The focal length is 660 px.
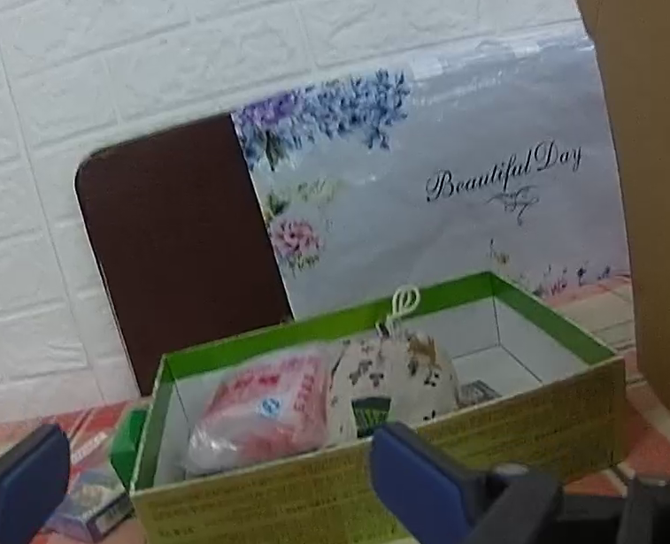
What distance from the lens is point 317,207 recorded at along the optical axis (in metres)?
0.61

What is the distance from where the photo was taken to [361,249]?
0.62m

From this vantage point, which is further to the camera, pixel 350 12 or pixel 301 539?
pixel 350 12

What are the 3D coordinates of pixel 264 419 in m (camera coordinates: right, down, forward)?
(-0.040, 0.085, 0.373)

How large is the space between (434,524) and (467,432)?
0.743 feet

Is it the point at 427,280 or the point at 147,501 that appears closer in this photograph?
the point at 147,501

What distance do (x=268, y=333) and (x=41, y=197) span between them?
283 mm

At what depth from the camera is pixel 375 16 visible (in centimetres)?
60.1

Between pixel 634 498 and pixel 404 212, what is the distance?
1.770 ft

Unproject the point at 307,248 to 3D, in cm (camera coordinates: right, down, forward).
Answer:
(-2.5, -2.2, 61.3)

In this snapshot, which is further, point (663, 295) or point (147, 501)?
point (663, 295)

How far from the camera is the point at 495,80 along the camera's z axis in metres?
0.60

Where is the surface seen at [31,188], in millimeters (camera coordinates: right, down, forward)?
(-299, -85, 601)

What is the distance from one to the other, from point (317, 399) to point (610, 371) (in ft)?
0.57

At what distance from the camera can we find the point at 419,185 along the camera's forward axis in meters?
0.61

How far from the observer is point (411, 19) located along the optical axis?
1.985 feet

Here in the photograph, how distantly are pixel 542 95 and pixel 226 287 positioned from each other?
361 mm

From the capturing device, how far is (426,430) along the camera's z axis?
1.063 feet

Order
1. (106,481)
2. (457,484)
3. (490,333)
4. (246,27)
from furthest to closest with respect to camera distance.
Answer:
(246,27), (490,333), (106,481), (457,484)

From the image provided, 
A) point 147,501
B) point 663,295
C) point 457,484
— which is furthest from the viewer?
point 663,295

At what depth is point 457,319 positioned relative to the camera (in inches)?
20.88

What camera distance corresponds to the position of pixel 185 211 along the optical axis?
1.974ft

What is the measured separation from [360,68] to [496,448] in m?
0.40
